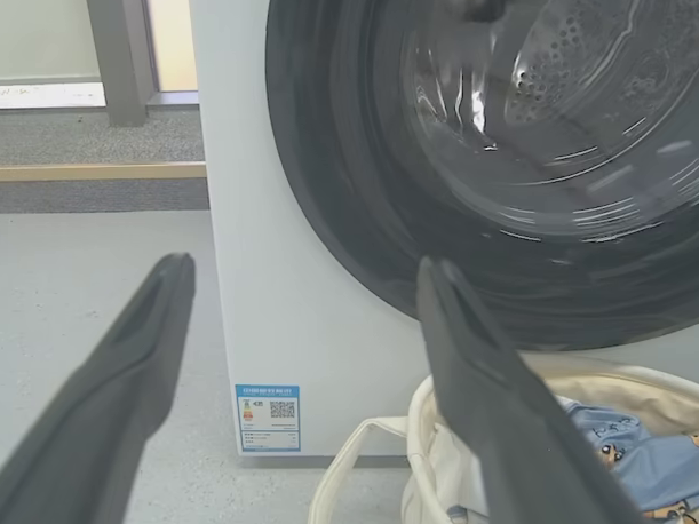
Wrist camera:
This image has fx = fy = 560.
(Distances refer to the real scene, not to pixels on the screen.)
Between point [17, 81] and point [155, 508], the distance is 111.2 centimetres.
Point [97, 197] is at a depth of 118.8 centimetres.
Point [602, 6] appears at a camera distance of 42.0 centimetres.
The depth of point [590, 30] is 43.1 centimetres.
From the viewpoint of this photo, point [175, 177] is 116.5 centimetres away.
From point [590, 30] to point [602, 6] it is 1.9 centimetres.
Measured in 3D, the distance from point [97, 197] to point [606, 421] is 105.8 centimetres.
